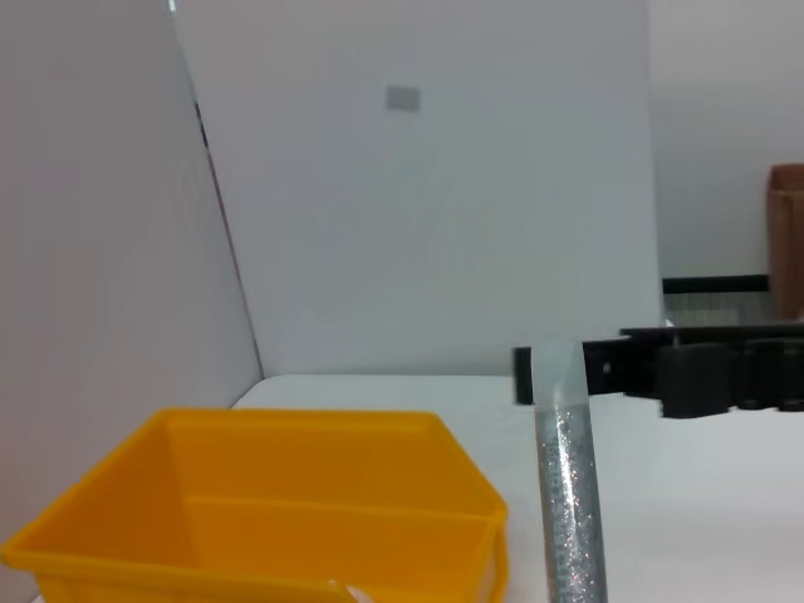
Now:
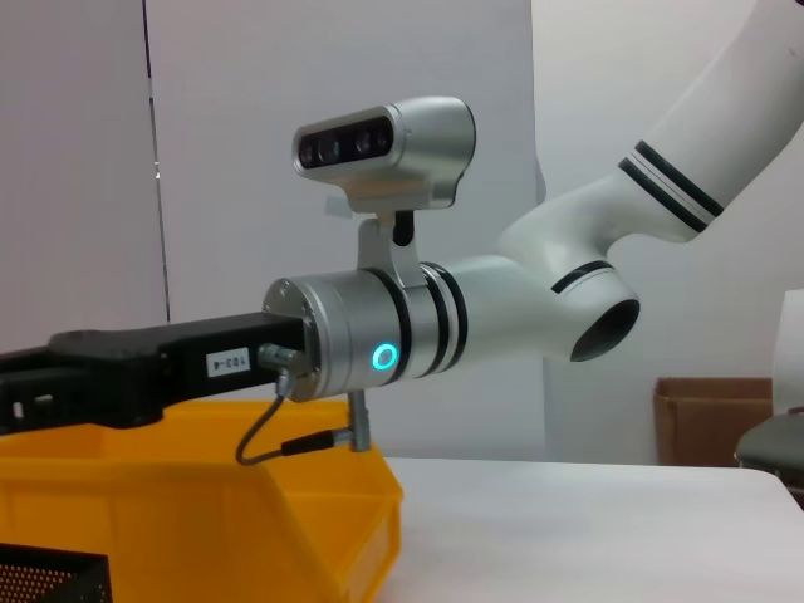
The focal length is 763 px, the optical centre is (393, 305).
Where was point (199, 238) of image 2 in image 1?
[247, 148]
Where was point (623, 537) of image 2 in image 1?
[765, 512]
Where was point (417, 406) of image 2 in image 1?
[511, 319]
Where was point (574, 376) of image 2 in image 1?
[676, 172]
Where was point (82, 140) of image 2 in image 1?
[93, 67]
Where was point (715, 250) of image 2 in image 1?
out of view
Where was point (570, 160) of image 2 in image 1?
out of view
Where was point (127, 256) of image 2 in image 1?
[172, 188]
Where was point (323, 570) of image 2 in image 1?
out of view
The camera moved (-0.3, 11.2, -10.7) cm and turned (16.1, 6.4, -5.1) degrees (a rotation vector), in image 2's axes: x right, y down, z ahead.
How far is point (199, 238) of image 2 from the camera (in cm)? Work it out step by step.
Match in image 1: (247, 148)
Lens distortion: small
Without the rotation = (247, 148) rotated by (-16.1, -6.4, 5.1) degrees = (165, 347)
Disparity in y = 347 - 238 = 109 px
Pixels from centre = 347 - 305 = 42 px
Depth = (focal length × move down - pixels from centre × move ahead) / disparity = (763 × 11.2 - 42 × (-10.7)) / 109 = (8545.6 - (-449.4)) / 109 = 8995 / 109 = 82.5 cm
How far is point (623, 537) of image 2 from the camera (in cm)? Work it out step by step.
Match in image 1: (765, 512)
Lens distortion: small
Without the rotation = (765, 512) rotated by (-16.1, -6.4, 5.1) degrees = (674, 784)
Disparity in y = 784 - 537 = 247 px
Pixels from centre = 784 - 305 = 479 px
Depth = (focal length × move down - pixels from centre × move ahead) / disparity = (763 × 11.2 - 479 × (-10.7)) / 247 = (8545.6 - (-5125.3)) / 247 = 13670.9 / 247 = 55.3 cm
